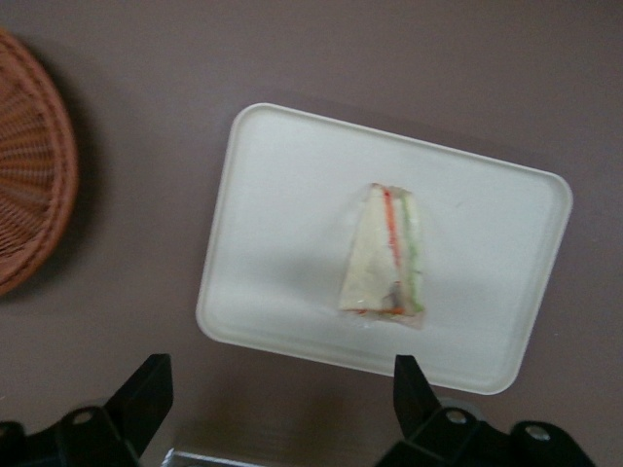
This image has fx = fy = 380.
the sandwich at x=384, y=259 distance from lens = 42.3 centimetres
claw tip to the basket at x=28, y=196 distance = 38.0 centimetres
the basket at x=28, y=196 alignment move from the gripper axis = 28.6 centimetres to the left, then 5.8 centimetres up
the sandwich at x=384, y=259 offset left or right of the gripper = 9.3 centimetres to the right
